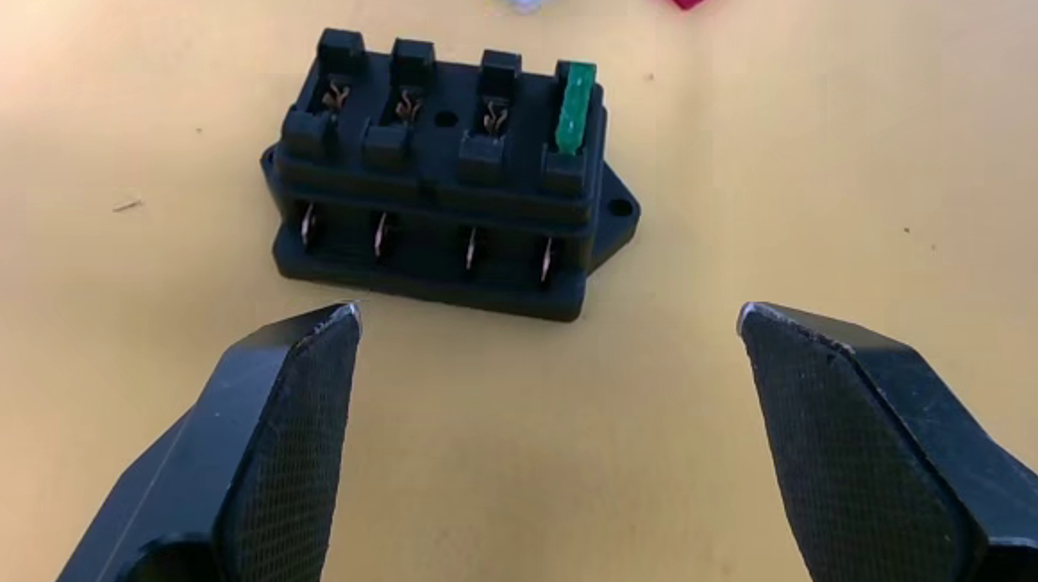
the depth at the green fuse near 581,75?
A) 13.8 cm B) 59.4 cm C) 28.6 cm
A
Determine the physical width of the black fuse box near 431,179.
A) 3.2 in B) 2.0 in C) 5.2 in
B
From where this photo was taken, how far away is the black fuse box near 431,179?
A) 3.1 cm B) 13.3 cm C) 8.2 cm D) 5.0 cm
B
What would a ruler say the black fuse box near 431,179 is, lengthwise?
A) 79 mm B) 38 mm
A
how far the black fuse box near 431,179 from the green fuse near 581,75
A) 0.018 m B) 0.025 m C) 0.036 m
C
